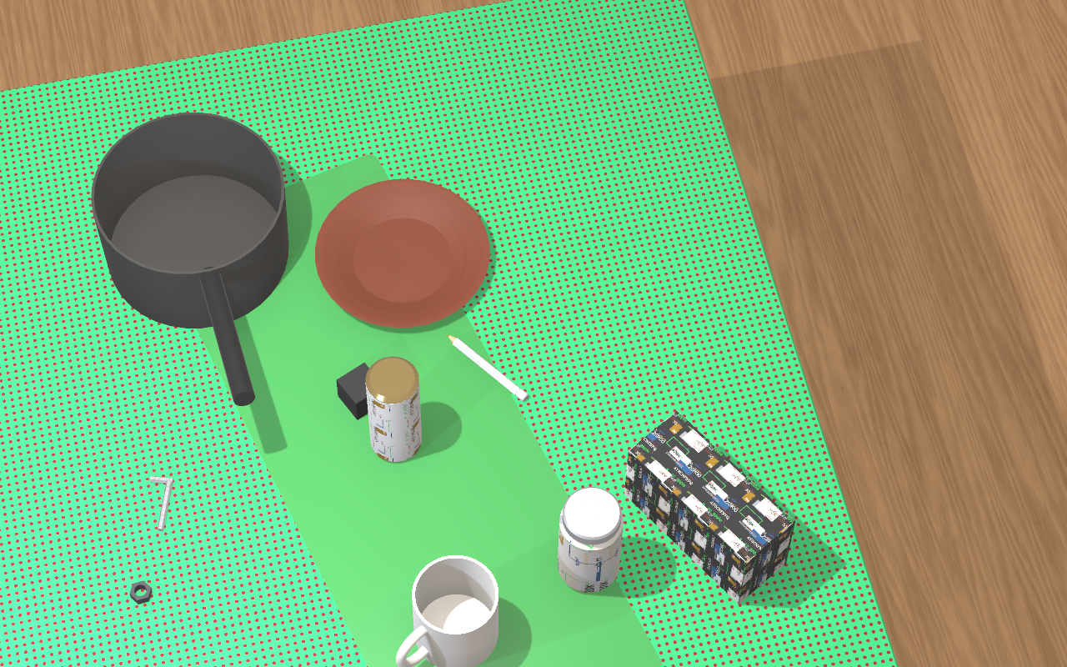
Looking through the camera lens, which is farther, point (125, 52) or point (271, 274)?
point (125, 52)

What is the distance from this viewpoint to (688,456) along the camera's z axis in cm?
269.7

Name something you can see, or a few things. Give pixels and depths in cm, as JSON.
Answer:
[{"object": "cube", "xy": [354, 390], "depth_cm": 279.9}, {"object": "mug", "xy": [453, 614], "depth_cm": 270.9}]

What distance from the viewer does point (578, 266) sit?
291.9 centimetres

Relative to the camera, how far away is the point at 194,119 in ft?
9.446

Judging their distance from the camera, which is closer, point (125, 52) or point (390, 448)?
point (390, 448)

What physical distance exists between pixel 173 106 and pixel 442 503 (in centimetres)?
57.5

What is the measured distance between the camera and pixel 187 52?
411.6cm

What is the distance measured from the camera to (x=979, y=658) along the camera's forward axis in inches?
143.15

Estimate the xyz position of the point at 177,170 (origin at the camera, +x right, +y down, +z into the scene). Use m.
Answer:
(-0.385, -0.176, 2.953)

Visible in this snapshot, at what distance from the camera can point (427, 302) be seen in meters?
2.886

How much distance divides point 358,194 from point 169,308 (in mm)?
248

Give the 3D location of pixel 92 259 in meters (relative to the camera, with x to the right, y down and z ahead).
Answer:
(-0.471, -0.079, 2.915)

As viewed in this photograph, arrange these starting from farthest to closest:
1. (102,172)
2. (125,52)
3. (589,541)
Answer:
(125,52) → (102,172) → (589,541)

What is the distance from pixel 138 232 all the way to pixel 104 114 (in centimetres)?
16.3

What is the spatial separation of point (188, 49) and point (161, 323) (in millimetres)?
1316

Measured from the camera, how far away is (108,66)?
161.44 inches

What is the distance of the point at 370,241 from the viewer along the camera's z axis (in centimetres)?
292.7
